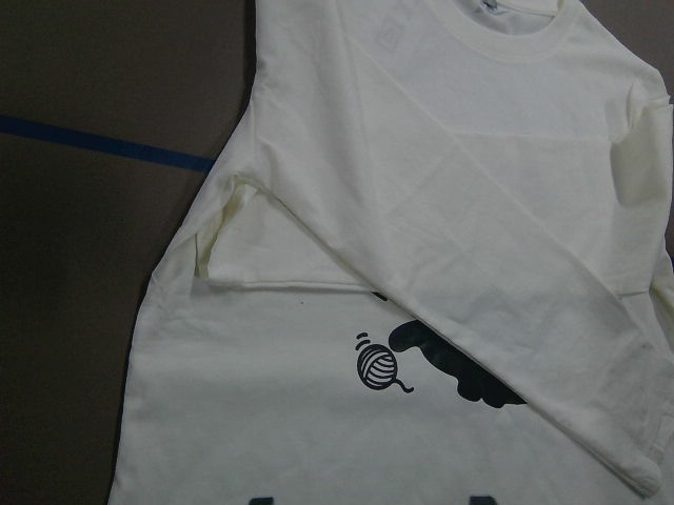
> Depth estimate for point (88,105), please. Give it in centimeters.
Roughly 29.7 centimeters
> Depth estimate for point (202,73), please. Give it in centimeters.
Roughly 32.8 centimeters
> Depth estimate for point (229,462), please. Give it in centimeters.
Roughly 29.7 centimeters
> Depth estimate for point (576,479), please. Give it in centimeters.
Roughly 39.9 centimeters
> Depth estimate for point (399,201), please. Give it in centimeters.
Roughly 37.1 centimeters
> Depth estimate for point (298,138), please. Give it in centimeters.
Roughly 34.5 centimeters
